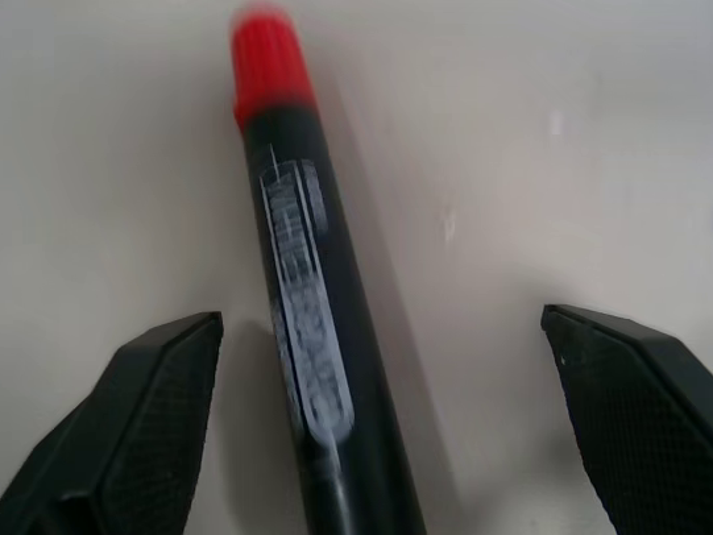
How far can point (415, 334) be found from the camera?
0.344 feet

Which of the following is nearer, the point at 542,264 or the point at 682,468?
the point at 682,468

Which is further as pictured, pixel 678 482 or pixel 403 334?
pixel 403 334

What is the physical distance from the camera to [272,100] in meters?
0.107

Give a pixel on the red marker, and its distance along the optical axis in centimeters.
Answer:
(309, 361), 8.7 centimeters

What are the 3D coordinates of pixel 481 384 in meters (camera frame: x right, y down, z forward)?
(0.024, 0.022, 0.100)

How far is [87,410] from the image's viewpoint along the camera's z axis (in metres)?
0.063

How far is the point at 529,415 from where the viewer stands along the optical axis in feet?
0.317

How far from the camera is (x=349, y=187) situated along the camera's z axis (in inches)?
4.66

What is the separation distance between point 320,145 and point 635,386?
0.231ft

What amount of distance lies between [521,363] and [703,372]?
3.5 cm

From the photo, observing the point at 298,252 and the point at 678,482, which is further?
the point at 298,252

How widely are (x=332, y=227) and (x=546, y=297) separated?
0.045 m

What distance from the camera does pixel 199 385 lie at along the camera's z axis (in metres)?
0.083

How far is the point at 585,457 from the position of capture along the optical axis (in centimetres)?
8.4

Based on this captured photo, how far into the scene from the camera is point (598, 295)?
4.09 inches

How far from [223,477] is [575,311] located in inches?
2.75

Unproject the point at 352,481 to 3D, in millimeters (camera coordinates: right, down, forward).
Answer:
(-1, 34, 80)
